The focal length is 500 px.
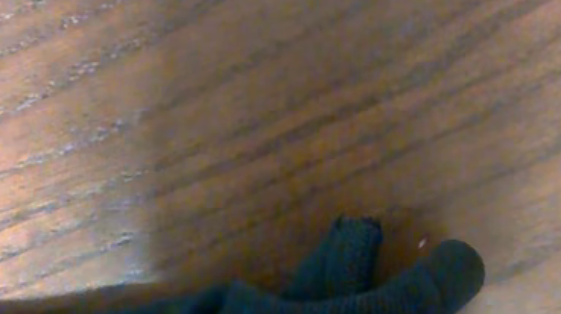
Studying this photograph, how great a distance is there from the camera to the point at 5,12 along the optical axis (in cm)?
9.4

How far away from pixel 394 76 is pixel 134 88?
0.05m

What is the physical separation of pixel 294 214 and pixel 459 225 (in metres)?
0.03

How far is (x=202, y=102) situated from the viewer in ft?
0.30

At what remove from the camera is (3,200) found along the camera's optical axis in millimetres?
98

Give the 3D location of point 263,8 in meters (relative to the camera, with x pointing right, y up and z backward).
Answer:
(-0.003, 0.026, -0.090)

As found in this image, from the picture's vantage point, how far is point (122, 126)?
95 mm

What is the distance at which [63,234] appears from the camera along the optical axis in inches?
3.85

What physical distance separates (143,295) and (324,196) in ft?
0.13

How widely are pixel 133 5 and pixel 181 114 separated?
0.02 metres

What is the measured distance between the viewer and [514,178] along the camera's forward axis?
90 millimetres

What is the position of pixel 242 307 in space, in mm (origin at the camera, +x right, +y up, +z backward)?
(-7, -28, -90)

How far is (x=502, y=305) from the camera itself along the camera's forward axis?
0.09 meters

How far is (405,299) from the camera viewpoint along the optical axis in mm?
86

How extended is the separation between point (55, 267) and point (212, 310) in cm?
3.2

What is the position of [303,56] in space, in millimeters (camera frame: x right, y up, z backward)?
(4, 18, -91)

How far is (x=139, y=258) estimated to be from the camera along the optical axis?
9.7cm
